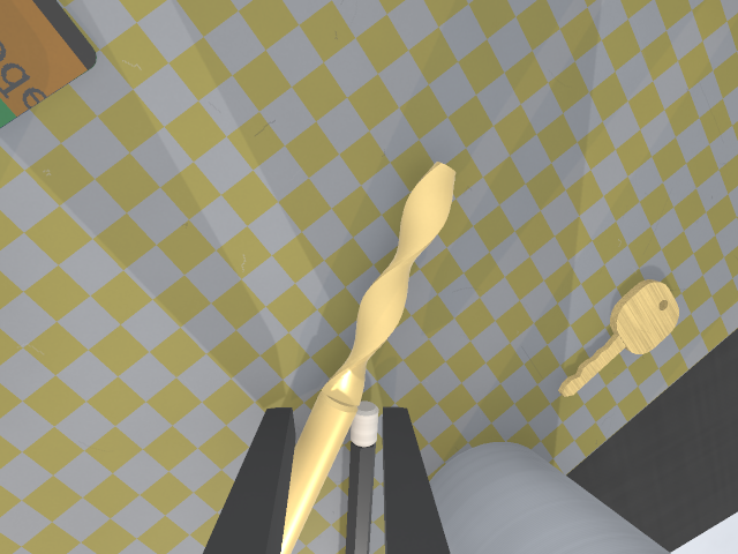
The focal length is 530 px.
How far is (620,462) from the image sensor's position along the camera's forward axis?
21.3 cm

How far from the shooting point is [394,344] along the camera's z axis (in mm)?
166

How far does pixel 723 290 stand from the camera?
0.657ft

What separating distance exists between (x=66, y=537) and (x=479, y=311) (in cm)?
13.9

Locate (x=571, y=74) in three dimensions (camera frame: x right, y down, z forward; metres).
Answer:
(0.061, -0.061, 0.159)

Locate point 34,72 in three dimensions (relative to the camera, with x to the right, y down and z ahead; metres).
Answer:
(-0.076, -0.046, 0.120)

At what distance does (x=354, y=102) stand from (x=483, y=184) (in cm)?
4.6

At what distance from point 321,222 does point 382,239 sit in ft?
0.063

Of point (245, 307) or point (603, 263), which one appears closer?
point (245, 307)

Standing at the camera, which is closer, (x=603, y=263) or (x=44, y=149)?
(x=44, y=149)

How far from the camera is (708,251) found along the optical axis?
193 mm

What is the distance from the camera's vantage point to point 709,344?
20.6 centimetres

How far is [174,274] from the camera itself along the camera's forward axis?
5.56 inches

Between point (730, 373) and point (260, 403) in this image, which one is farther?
point (730, 373)

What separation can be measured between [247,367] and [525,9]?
12.9 cm

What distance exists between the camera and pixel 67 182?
128mm

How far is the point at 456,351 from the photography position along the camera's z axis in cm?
17.3
